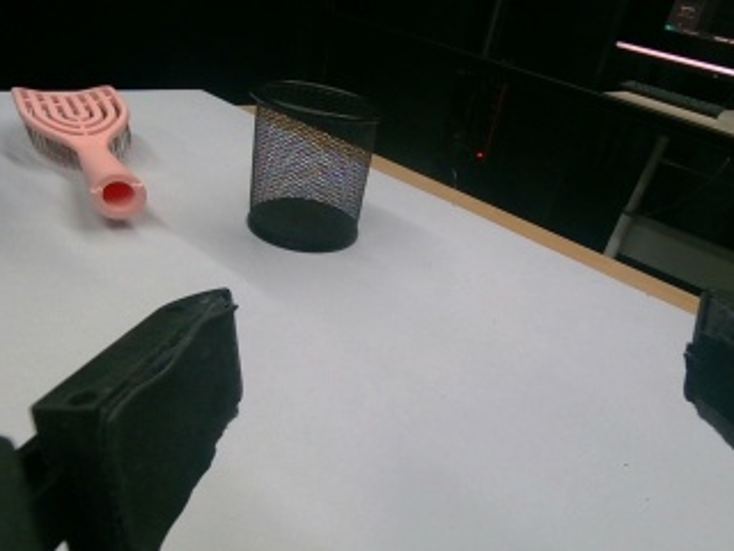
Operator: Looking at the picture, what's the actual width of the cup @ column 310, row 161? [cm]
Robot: 7.7 centimetres wide.
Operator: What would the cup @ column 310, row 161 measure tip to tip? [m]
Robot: close to 0.127 metres
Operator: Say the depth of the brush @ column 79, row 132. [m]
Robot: Approximately 0.364 metres.
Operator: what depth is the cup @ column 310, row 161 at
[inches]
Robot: Around 12.7 inches.
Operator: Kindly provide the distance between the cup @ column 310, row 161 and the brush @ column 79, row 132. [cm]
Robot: About 18.8 centimetres apart.
